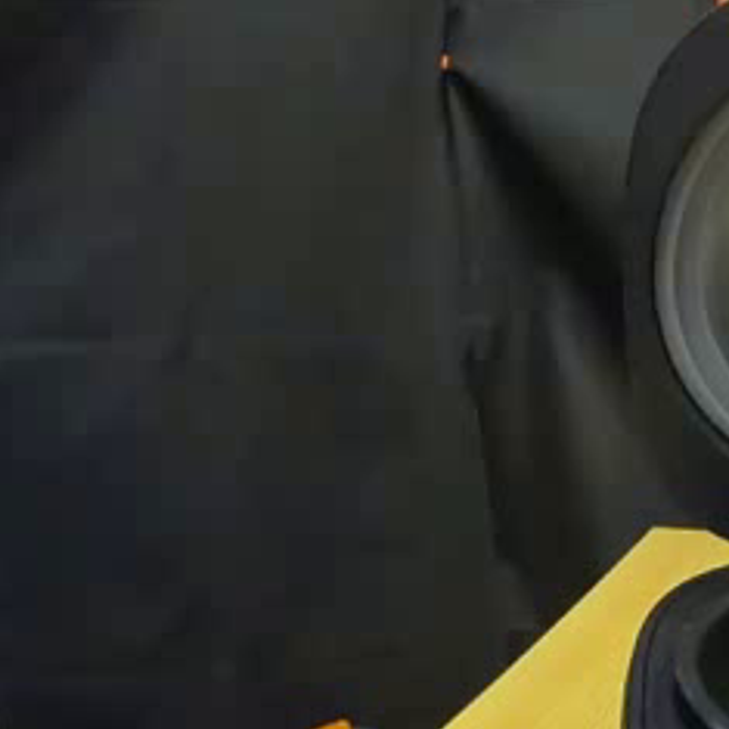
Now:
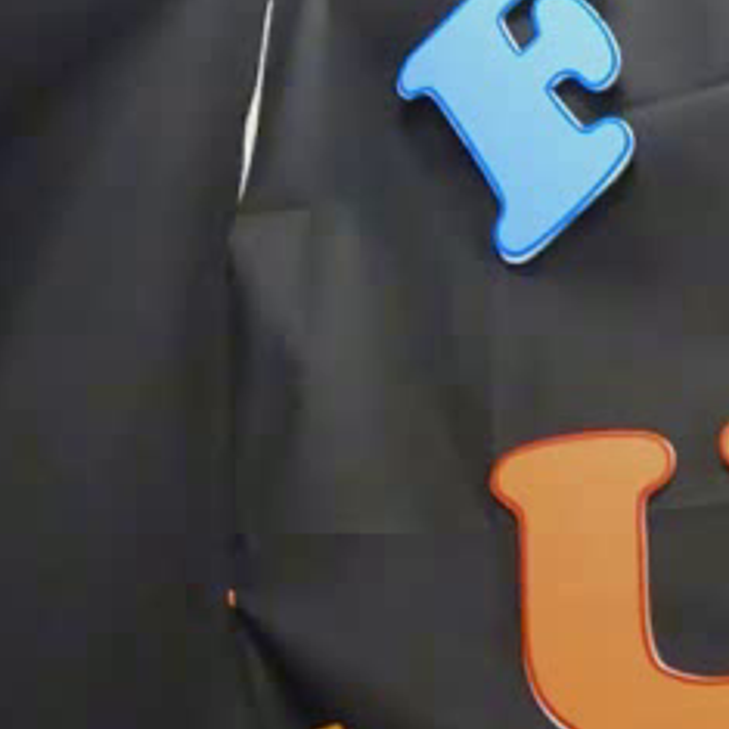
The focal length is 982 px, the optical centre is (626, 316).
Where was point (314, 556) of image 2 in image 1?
[528, 32]
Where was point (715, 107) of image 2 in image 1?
out of view
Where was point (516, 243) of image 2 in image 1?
out of view
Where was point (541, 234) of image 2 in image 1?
out of view
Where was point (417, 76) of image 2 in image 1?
out of view
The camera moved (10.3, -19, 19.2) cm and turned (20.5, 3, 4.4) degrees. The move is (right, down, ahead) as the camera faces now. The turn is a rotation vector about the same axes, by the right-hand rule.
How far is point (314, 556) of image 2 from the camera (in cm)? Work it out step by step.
In image 1: (528, 32)
Lens distortion: too large to triangulate
Depth by eye ≈ 76.2 cm
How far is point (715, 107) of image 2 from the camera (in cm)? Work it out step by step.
In image 1: out of view, so can't triangulate
Depth by eye ≈ 76.7 cm
